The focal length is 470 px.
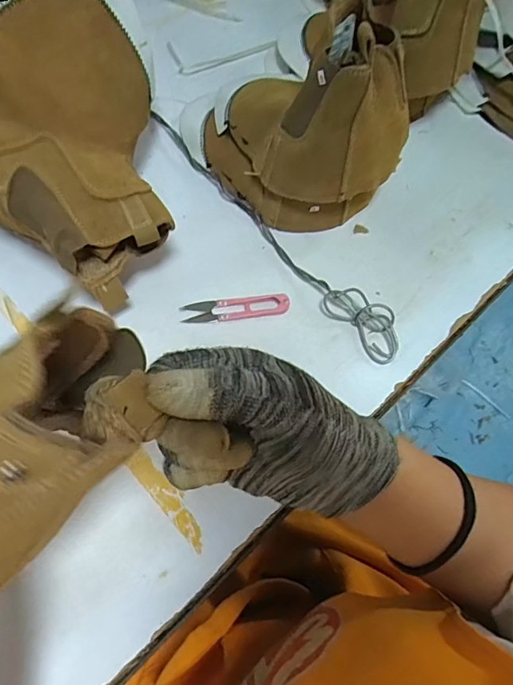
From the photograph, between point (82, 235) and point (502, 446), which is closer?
point (82, 235)

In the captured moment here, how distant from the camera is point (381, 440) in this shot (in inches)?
10.01

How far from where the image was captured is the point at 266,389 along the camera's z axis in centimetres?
21.6

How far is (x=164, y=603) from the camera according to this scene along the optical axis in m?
0.337

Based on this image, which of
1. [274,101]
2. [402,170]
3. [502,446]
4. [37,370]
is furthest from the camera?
[502,446]

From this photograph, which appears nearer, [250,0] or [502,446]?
[250,0]

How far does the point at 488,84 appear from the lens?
61.0 centimetres

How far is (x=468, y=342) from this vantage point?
136.0cm

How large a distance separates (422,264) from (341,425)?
1.028 ft

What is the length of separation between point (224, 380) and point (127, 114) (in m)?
0.346

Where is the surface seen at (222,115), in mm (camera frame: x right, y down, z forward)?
(-38, -252, 527)

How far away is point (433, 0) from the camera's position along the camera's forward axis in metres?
0.476

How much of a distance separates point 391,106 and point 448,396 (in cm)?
102.9

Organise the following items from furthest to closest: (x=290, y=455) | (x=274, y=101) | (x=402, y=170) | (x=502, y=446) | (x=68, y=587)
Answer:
(x=502, y=446), (x=402, y=170), (x=274, y=101), (x=68, y=587), (x=290, y=455)

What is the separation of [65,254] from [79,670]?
0.984 ft

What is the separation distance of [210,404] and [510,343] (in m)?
1.409

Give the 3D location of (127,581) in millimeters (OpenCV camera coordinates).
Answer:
(-94, 174, 342)

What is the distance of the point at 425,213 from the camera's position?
1.698 feet

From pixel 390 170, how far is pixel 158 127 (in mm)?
278

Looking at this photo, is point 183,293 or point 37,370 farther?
point 183,293

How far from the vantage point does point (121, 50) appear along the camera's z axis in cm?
42.6

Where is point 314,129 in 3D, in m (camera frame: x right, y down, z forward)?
(0.050, -0.181, 0.405)

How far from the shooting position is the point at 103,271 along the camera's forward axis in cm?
40.6
